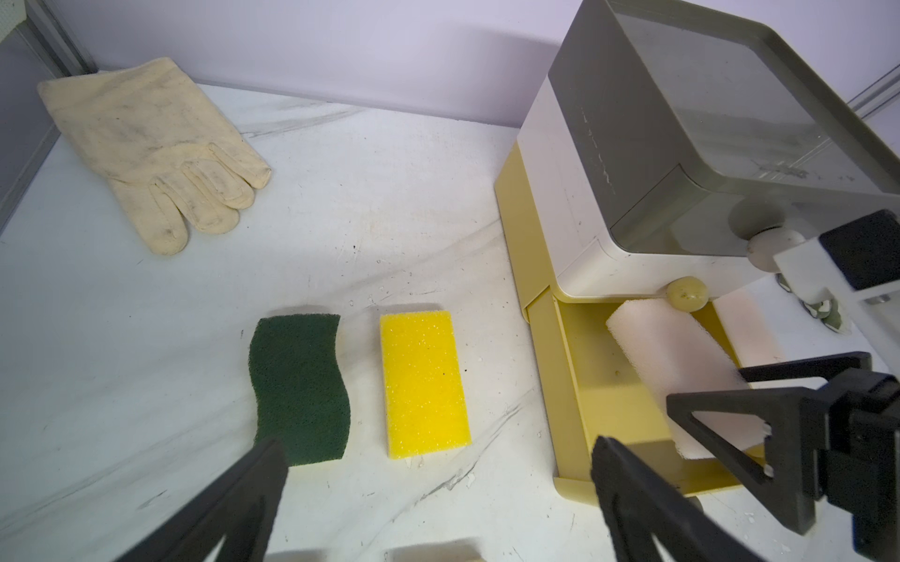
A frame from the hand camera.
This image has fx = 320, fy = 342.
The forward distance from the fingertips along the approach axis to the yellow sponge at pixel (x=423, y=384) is 145 millimeters.
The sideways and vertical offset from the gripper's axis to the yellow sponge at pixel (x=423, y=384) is 17 millimeters left and 117 millimeters down.
